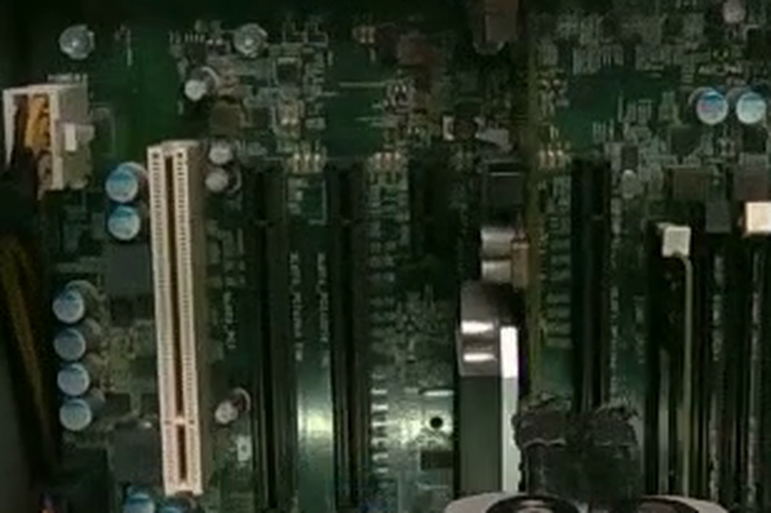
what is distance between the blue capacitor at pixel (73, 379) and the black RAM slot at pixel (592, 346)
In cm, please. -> approximately 12.8 centimetres
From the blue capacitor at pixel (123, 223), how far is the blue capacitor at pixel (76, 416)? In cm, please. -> approximately 4.9 centimetres
